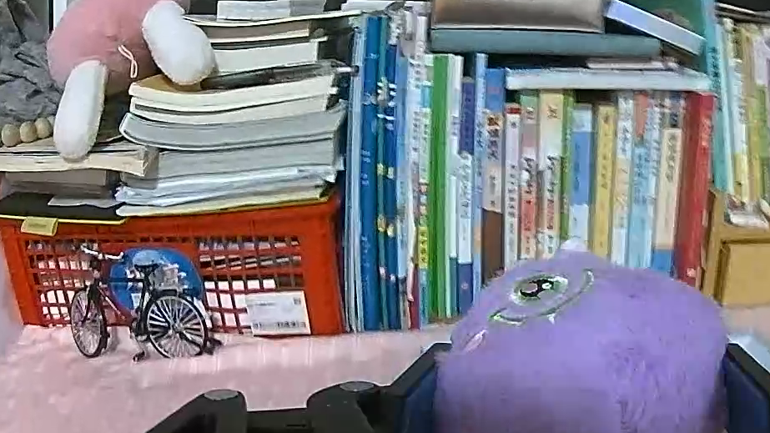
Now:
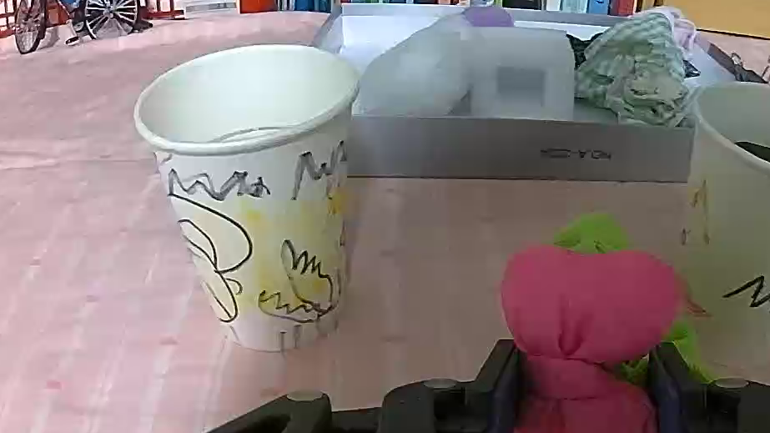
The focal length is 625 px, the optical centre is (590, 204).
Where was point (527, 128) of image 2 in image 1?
out of view
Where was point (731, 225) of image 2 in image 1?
out of view
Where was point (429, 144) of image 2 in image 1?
out of view
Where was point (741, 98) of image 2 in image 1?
out of view
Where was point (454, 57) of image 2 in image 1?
out of view
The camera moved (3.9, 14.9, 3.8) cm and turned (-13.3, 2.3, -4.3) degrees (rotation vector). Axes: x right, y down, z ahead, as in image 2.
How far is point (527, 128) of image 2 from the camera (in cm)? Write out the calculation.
In image 1: out of view, so can't triangulate
Depth by eye: about 29.9 cm
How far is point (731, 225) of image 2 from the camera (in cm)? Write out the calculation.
In image 1: out of view, so can't triangulate
Depth by eye: about 19.6 cm
